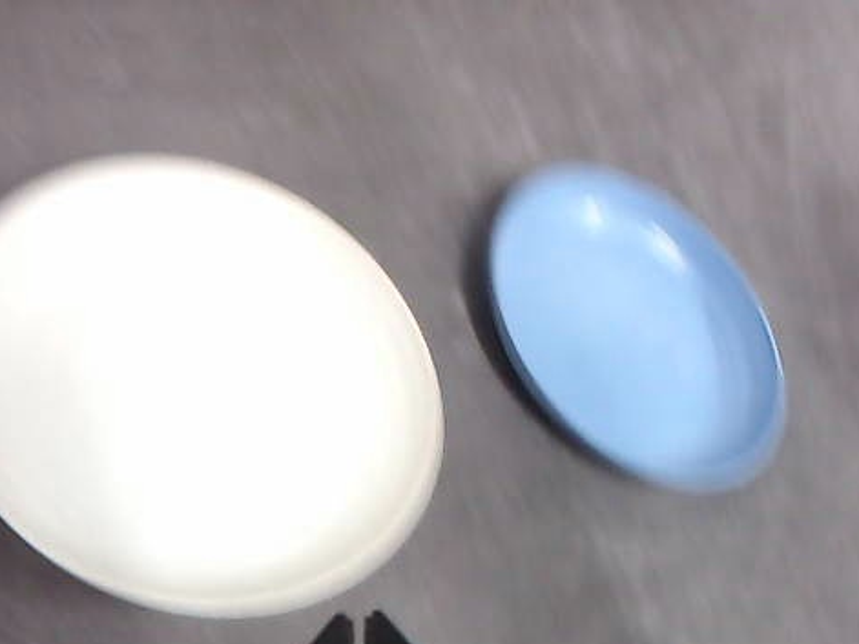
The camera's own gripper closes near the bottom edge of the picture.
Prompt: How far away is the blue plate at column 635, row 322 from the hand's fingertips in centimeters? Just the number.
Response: 41.0

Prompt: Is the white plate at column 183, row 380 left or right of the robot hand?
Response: left

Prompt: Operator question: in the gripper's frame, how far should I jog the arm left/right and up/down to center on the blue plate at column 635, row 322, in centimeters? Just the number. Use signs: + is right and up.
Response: (16.0, -3.5)

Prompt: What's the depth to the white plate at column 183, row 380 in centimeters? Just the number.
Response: 35.1

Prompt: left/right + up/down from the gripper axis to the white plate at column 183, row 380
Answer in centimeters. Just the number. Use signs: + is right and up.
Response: (-7.6, -2.9)

